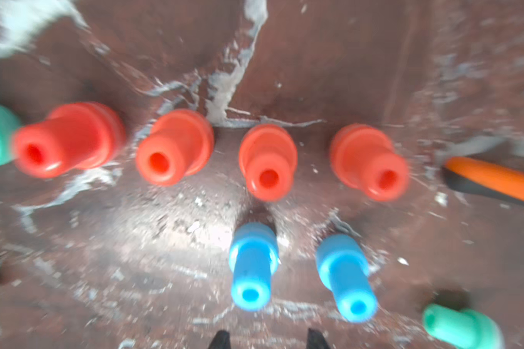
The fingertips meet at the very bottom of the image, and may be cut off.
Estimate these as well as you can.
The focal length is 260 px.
The green cap at pixel (464, 328) is positioned to the gripper's right.
The orange-and-black tool handle is positioned to the gripper's right.
